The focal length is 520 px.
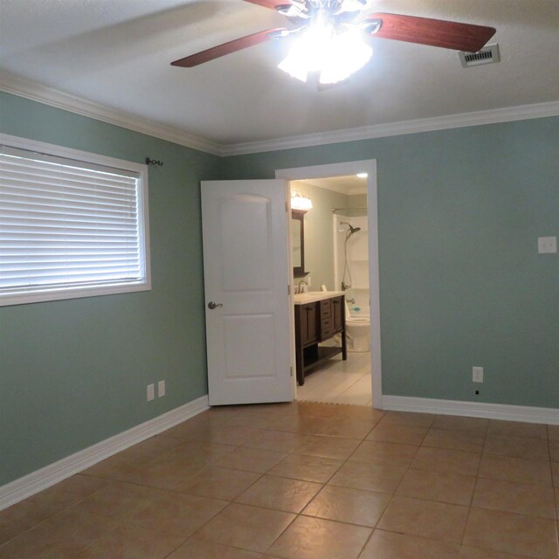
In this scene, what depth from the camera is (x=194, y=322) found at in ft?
14.3

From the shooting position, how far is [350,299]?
24.5 ft

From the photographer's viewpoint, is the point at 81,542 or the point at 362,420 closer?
the point at 81,542

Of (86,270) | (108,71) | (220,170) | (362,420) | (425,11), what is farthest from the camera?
(220,170)

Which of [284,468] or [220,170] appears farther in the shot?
[220,170]

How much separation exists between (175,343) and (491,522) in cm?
255

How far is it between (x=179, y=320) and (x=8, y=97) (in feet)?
6.57

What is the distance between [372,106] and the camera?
11.8ft

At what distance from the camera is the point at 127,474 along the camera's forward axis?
316 centimetres

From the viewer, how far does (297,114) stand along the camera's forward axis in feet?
12.2

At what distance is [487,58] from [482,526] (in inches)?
91.4

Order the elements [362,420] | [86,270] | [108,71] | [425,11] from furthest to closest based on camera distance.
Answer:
[362,420]
[86,270]
[108,71]
[425,11]

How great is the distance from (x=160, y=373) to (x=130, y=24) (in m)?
2.50

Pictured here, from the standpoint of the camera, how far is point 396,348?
4238 mm

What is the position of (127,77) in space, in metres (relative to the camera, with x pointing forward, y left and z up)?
(2.87, 0.83, 1.11)

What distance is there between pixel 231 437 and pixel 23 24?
2.80 m

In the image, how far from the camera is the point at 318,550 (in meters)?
2.30

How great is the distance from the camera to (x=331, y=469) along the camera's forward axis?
314cm

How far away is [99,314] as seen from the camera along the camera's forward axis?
11.1ft

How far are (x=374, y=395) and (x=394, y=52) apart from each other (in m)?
2.71

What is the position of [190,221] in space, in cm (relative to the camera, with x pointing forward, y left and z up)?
(435, 74, 49)

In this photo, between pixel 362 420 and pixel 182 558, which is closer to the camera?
pixel 182 558

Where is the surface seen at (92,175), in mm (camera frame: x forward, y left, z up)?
(3389, 1218, 679)
